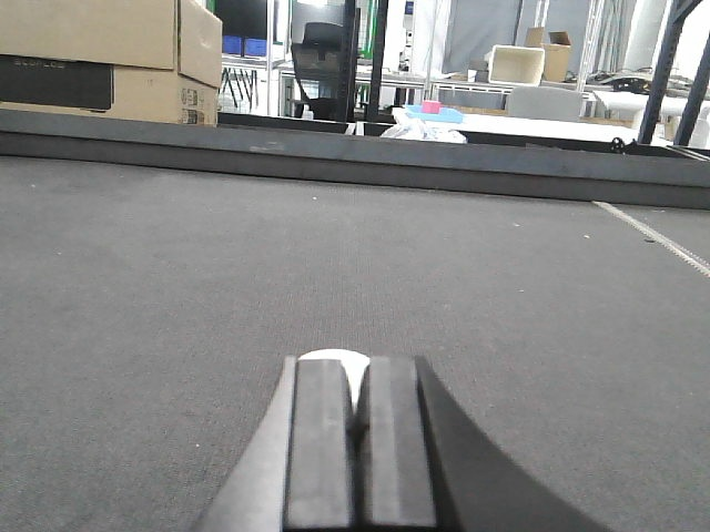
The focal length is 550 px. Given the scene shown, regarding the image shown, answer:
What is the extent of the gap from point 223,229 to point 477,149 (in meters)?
0.483

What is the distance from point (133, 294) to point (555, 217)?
2.088 ft

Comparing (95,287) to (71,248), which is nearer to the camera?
(95,287)

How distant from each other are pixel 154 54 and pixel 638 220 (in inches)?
34.25

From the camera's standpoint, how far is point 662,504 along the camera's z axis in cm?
31.6

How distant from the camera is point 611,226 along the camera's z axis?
0.842 meters

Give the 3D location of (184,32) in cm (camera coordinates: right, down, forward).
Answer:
(-30.6, -39.1, 100.1)

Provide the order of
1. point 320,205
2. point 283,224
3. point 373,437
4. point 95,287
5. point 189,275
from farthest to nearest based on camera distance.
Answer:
point 320,205
point 283,224
point 189,275
point 95,287
point 373,437

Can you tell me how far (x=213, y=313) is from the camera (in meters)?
0.490

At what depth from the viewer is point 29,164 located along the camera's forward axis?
935mm

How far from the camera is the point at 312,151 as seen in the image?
37.56 inches

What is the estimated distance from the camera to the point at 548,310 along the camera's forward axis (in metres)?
0.550

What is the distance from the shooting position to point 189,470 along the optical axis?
1.015ft

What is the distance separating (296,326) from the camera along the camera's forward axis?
0.479 meters

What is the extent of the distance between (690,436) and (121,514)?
14.20 inches

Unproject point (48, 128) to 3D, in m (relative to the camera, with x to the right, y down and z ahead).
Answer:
(-0.512, -0.201, 0.927)

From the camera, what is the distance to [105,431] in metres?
0.336

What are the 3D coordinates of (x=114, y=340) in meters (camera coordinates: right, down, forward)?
(-0.188, 0.073, 0.434)

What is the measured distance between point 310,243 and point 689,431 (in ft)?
1.421

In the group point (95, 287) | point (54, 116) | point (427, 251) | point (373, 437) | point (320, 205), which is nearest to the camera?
point (373, 437)

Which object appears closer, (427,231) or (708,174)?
(427,231)

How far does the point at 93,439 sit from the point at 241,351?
5.00 inches

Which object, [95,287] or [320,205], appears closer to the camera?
[95,287]
